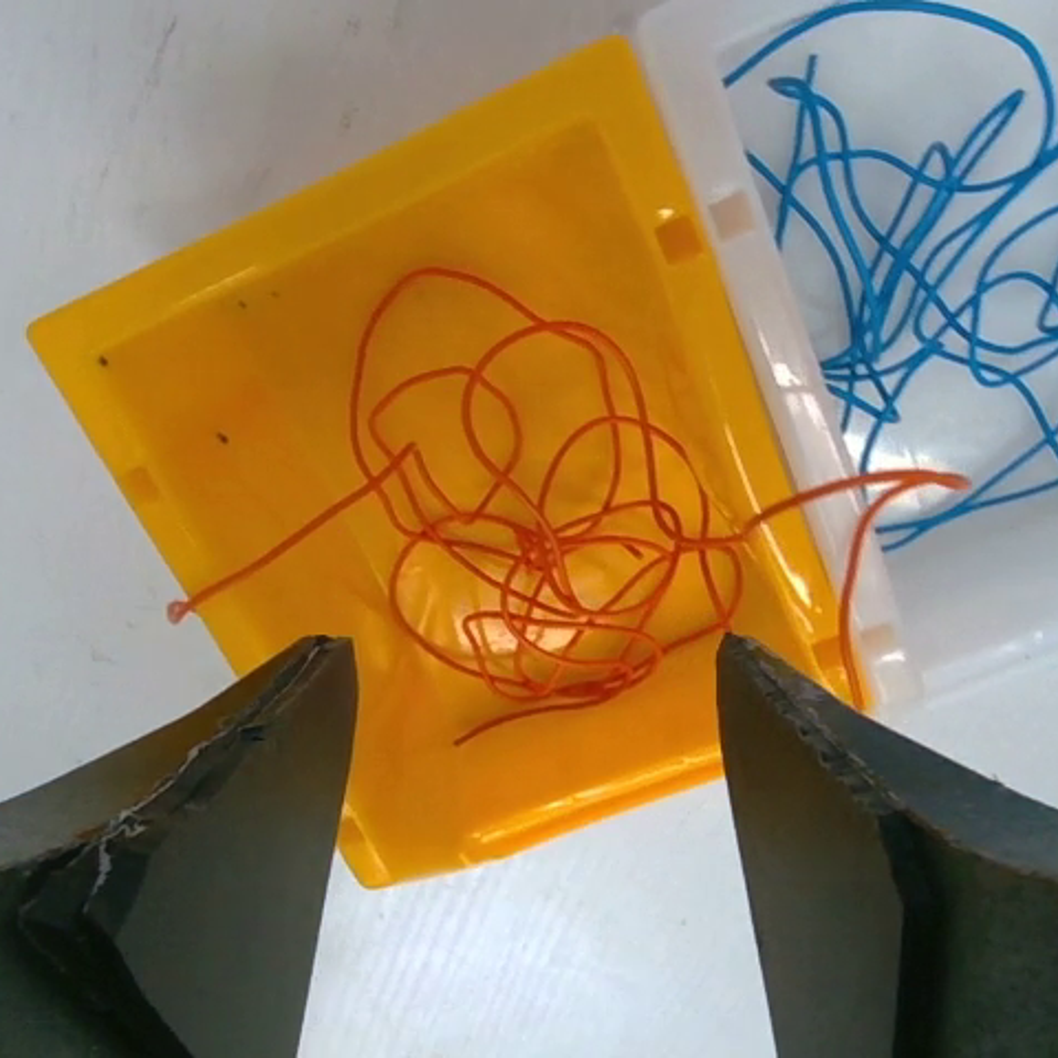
For the yellow bin, the width is 11.9 centimeters.
In this image, the depth of the yellow bin is roughly 22.8 centimeters.
